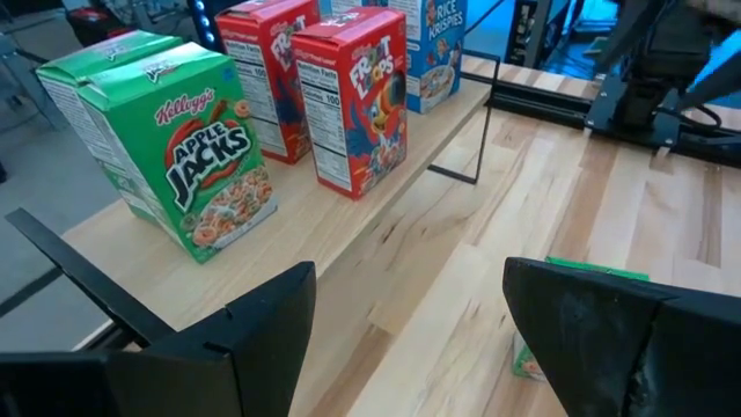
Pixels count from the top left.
### distance from fingertips to the red cereal box near (351, 48), in millimetres? Digits only.
173

### Say the move that gets the fingers lined up with the green cereal box near (65, 73). Answer in millimetres.
left 187 / up 57

### How far to go forward till I'm level with the green cereal box near (65, 73), in millimetres? Digits only.
129

